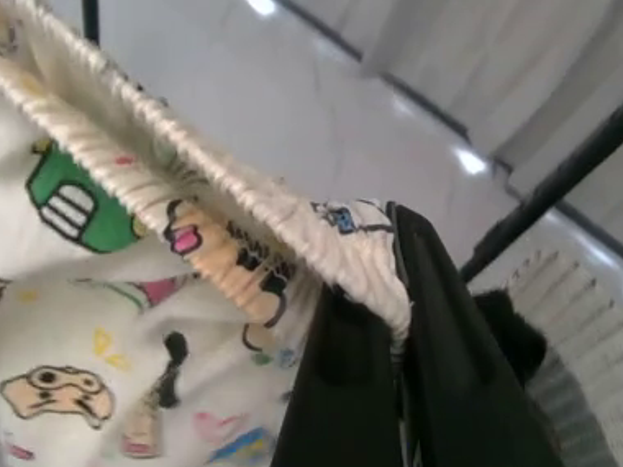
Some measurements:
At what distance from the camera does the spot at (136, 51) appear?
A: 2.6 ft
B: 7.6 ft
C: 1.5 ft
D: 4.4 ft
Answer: D: 4.4 ft
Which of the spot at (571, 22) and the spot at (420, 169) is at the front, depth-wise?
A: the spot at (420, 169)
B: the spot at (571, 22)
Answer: B: the spot at (571, 22)
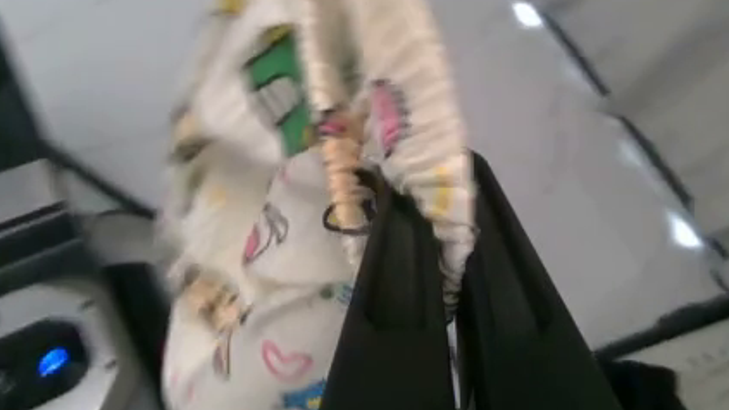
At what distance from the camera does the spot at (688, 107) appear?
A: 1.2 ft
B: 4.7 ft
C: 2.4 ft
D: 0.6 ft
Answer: B: 4.7 ft
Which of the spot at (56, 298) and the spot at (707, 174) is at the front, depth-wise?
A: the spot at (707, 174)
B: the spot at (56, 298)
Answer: B: the spot at (56, 298)
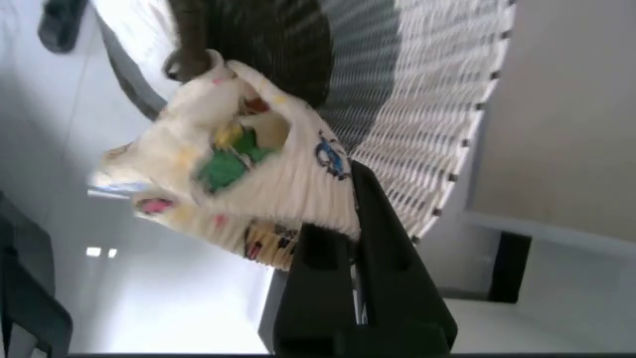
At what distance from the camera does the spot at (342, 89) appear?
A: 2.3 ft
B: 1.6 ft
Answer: B: 1.6 ft
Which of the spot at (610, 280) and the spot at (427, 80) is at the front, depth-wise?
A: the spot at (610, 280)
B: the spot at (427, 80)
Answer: B: the spot at (427, 80)
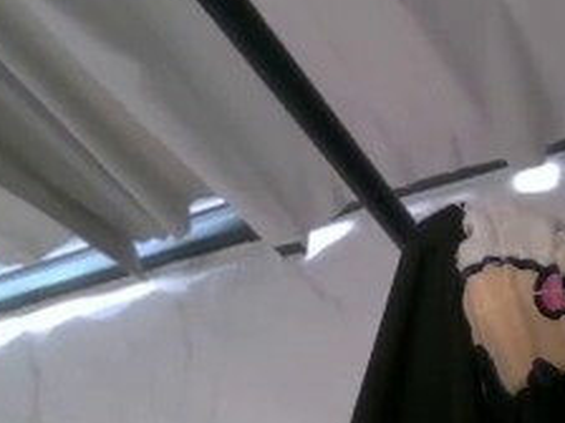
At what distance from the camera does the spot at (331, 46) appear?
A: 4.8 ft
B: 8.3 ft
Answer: A: 4.8 ft
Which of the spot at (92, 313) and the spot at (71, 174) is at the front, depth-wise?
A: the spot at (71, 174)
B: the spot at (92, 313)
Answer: A: the spot at (71, 174)
